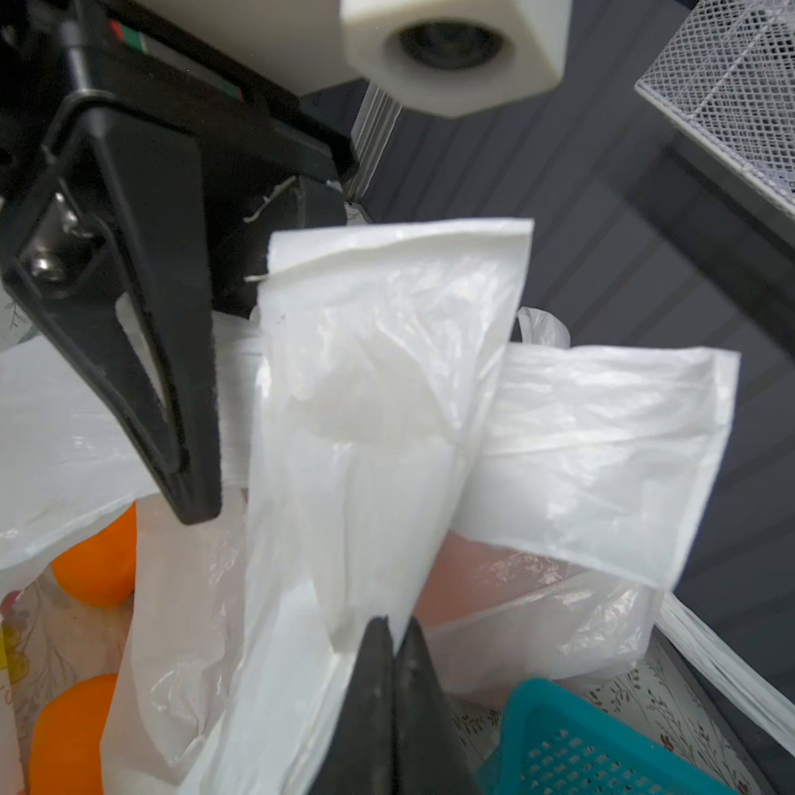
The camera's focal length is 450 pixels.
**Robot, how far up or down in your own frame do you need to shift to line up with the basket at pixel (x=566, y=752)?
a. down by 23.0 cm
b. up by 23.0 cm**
a. down by 23.0 cm

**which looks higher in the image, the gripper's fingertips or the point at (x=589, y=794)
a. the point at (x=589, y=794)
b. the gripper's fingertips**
b. the gripper's fingertips

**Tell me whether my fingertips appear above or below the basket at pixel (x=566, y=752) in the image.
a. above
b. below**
a. above

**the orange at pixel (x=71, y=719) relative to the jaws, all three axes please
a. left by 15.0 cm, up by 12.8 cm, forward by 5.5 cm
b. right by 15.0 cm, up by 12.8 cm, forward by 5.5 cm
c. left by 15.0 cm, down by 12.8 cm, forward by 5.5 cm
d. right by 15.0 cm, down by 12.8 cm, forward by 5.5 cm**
c. left by 15.0 cm, down by 12.8 cm, forward by 5.5 cm

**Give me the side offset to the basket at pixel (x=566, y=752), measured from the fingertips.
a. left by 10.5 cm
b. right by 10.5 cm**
b. right by 10.5 cm

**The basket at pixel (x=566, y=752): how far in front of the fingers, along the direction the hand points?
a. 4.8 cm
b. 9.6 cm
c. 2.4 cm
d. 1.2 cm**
b. 9.6 cm

